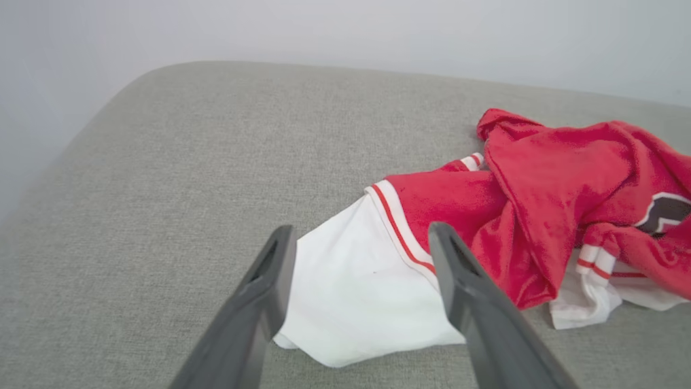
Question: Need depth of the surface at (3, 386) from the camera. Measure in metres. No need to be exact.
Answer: Roughly 0.18 metres.

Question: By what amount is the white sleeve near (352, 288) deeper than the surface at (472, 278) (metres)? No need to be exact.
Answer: Close to 0.13 metres.

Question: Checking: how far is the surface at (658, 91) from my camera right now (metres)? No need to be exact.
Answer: Approximately 0.61 metres.

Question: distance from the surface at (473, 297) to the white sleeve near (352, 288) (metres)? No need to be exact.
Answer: Around 0.14 metres.

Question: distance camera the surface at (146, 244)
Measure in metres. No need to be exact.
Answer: I'd estimate 0.24 metres.

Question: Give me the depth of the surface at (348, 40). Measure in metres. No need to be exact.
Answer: I'd say 0.58 metres.

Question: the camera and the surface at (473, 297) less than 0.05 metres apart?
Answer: Nope

